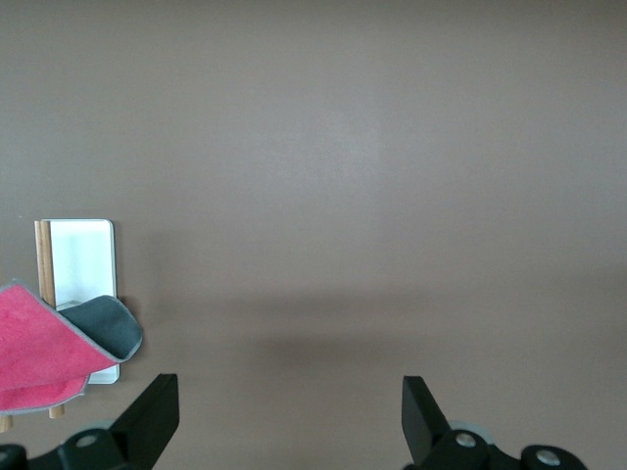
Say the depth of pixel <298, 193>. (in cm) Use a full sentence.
Measured from the camera, pixel <298, 193> is 53.0 cm away.

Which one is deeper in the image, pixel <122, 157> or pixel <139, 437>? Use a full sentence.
Given pixel <139, 437> and pixel <122, 157>, the farther one from the lens is pixel <122, 157>.

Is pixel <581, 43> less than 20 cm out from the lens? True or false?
false

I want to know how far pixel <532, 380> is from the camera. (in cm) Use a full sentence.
From the lens, pixel <532, 380> is about 54.2 cm away.

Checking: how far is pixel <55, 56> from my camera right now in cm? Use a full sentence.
Seen from the camera, pixel <55, 56> lies at a depth of 52.4 cm.

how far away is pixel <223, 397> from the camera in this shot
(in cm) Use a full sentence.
Along the camera's viewing axis, pixel <223, 397> is 55.7 cm out.

